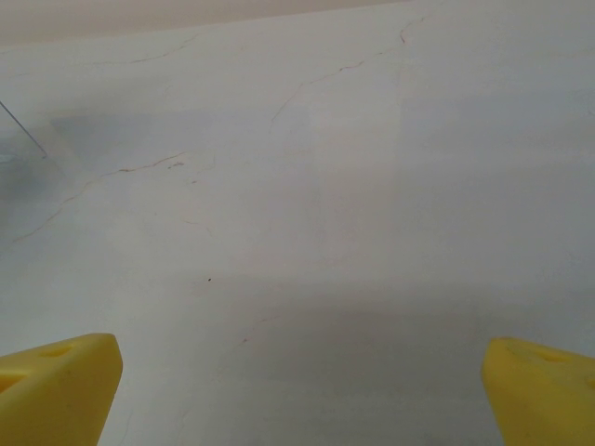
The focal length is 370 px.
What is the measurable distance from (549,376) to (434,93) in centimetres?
23.8

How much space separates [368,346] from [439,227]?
7.6cm

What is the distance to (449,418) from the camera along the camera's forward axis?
0.138m

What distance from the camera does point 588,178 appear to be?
19.9cm

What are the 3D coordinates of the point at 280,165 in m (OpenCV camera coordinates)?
(-0.010, -0.038, 0.242)

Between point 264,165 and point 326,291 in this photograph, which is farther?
point 264,165

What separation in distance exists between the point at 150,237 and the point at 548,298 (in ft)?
0.690

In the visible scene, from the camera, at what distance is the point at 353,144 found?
0.244 m

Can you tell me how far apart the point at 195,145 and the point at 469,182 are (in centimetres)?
18.7

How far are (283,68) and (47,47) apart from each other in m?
0.316

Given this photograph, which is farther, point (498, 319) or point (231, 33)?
point (231, 33)

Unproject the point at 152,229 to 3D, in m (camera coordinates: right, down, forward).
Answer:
(-0.088, 0.004, 0.223)

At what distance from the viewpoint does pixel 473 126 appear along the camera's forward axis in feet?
0.779

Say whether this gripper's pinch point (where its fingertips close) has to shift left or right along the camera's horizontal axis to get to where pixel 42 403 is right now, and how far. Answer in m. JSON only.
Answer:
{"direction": "left", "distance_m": 0.049}

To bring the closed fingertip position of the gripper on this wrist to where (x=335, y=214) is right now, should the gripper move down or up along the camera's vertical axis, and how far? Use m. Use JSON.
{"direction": "up", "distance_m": 0.039}

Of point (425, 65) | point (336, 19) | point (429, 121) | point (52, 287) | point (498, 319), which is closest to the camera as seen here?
point (498, 319)

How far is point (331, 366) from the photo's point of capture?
6.19 inches

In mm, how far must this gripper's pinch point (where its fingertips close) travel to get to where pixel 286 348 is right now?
75

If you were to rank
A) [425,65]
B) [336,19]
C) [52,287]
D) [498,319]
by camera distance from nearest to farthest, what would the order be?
[498,319] → [52,287] → [425,65] → [336,19]

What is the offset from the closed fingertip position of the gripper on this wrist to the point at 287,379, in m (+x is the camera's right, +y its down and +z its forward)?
(-0.005, 0.034, 0.063)

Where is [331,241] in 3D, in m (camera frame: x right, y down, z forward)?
(0.019, 0.010, 0.198)

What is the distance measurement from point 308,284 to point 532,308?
0.101 meters

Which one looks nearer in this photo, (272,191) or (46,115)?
(272,191)

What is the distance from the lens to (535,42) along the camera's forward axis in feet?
0.946

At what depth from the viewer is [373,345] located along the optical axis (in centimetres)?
16.0

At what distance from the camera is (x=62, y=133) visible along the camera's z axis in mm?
309

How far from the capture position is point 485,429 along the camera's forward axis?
0.135 meters
